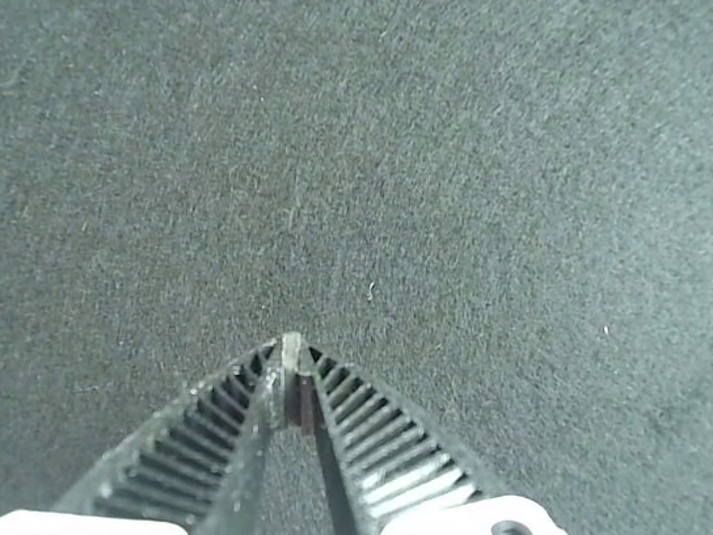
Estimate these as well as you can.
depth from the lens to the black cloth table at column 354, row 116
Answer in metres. 0.187 m.
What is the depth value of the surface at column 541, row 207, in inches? 7.0 in.
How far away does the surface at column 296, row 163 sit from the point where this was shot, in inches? 7.3 in.
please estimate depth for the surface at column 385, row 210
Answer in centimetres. 18.0 cm.
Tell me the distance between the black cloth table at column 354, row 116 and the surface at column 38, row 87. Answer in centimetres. 10.6 cm.
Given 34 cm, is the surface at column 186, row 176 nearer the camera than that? Yep.
